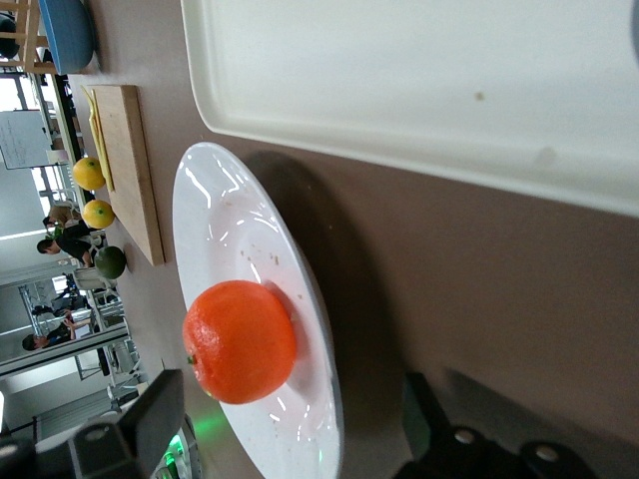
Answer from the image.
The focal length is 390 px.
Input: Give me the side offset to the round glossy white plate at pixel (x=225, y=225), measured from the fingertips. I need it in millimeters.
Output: left: 57 millimeters
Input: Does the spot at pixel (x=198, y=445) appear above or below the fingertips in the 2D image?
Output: below
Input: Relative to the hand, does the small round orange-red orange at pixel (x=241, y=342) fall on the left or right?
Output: left
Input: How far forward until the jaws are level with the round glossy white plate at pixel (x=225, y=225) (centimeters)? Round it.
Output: 12 centimeters
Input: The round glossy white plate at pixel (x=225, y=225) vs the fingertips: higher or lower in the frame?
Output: higher
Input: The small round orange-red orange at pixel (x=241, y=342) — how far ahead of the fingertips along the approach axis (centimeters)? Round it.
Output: 5 centimeters
